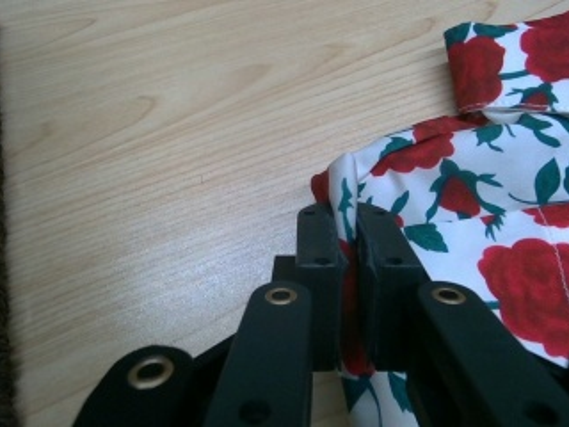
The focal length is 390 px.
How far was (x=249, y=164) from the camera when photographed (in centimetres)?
14.4

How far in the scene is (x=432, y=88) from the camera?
15.8 centimetres

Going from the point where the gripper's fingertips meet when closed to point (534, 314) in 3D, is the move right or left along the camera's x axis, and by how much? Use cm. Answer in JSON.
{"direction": "right", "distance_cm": 4.6}

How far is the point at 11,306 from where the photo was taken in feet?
0.404

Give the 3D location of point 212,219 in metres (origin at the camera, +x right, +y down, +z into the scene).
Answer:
(-0.025, 0.002, 0.134)

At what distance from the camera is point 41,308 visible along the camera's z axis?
0.402 ft

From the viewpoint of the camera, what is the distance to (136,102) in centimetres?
16.1

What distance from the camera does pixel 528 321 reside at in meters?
0.091

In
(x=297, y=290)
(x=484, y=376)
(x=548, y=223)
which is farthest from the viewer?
(x=548, y=223)

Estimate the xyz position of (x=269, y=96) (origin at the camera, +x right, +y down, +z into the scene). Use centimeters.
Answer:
(-0.6, -4.8, 15.9)

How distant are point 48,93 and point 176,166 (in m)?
0.071

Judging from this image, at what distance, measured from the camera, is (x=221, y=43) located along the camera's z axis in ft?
0.577

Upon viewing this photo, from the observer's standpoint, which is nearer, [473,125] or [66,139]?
[473,125]

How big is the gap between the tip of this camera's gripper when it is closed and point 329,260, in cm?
3.1

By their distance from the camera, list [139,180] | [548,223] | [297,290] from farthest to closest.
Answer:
[139,180], [548,223], [297,290]

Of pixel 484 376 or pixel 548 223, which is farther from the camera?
pixel 548 223

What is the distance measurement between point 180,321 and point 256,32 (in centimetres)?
13.2

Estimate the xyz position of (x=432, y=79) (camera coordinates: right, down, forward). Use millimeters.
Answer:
(63, -57, 161)

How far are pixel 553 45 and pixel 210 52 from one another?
5.23 inches

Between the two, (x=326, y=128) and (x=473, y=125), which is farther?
(x=326, y=128)

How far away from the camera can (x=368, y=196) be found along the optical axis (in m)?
0.117

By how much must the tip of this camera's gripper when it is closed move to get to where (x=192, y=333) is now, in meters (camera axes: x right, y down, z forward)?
(-0.043, 0.029, 0.005)

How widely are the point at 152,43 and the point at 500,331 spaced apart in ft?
0.587

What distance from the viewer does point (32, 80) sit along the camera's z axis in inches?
6.65

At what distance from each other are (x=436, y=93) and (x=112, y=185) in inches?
5.21

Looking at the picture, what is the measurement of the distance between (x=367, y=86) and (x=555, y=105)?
72 mm

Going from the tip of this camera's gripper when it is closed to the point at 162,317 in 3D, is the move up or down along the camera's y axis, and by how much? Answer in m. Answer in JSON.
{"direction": "down", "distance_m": 0.025}
